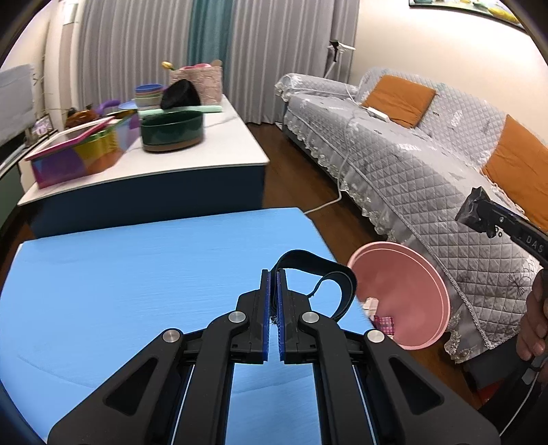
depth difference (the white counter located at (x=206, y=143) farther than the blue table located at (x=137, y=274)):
0.135 m
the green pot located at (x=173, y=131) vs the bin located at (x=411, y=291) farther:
the bin
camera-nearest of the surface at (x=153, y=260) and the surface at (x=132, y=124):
the surface at (x=153, y=260)
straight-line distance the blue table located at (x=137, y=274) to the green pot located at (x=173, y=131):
0.257 m
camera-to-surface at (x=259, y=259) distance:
0.313 m
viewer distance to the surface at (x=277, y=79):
1.765 m
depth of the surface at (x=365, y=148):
0.778 m
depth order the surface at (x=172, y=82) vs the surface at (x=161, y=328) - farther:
the surface at (x=172, y=82)
